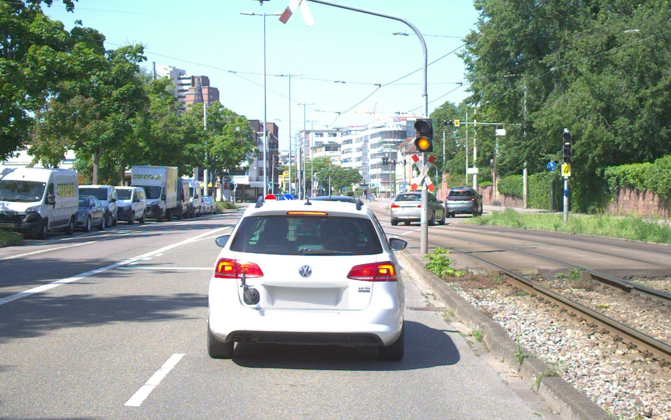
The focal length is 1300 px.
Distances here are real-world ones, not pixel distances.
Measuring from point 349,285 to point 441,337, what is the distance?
3485 millimetres

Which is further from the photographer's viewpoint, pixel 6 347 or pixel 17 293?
pixel 17 293

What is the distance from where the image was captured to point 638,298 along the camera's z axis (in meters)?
19.0

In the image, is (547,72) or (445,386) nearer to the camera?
(445,386)

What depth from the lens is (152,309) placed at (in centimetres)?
1652

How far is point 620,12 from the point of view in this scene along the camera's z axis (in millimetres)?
68288

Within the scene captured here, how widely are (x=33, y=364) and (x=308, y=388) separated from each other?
8.69 feet

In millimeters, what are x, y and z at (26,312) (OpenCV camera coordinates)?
(-3766, 1238, 15932)

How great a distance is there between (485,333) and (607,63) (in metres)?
55.9

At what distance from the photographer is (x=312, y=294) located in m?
10.8

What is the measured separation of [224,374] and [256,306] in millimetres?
759

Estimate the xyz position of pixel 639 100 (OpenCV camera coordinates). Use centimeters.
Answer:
(1520, -543, 6516)

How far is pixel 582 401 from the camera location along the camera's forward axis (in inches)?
354

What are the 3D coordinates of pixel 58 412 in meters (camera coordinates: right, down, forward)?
(-1.89, 1.37, 8.90)

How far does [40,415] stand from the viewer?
343 inches

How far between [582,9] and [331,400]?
206 feet

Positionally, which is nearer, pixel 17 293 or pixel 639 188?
pixel 17 293

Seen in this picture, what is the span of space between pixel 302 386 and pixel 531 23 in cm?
6145

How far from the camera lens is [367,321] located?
35.0 ft

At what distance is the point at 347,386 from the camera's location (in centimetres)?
1023

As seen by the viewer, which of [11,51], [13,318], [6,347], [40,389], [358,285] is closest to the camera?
[40,389]

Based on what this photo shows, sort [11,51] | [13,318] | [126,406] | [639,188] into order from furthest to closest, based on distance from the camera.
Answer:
1. [639,188]
2. [11,51]
3. [13,318]
4. [126,406]

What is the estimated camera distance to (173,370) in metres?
11.0
